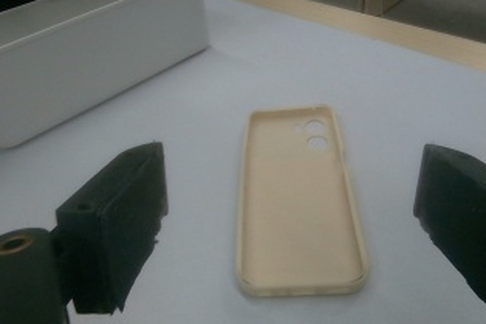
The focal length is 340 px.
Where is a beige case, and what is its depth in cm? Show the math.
Pixel: (302, 200)
Edge pixels: (239, 200), (353, 200)
Span in the image = 353 - 239 = 114 px
Physical span ~ 8.2 cm
Distance = focal length * physical span / span in the image = 340 * 8.2 / 114 = 24.5 cm
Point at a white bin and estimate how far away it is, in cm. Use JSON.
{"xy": [73, 51], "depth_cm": 32.3}
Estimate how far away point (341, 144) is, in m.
0.279
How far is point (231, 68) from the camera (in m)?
0.394
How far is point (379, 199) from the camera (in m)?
0.241
